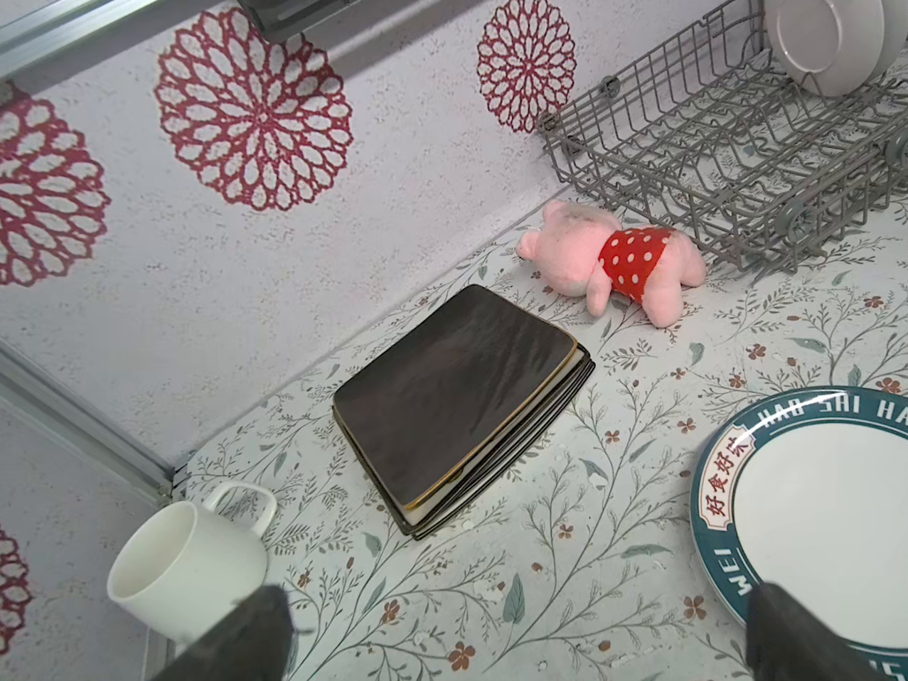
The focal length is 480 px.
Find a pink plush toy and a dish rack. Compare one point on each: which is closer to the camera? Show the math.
Pink plush toy: pixel (590, 258), depth ≈ 50.7 cm
Dish rack: pixel (700, 142), depth ≈ 69.4 cm
Compare the depths: 50.7 < 69.4
Answer: pink plush toy
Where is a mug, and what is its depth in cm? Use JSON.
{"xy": [188, 566], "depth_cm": 38.6}
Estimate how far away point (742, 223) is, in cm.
54.0
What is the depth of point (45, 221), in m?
0.515
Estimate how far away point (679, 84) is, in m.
0.818
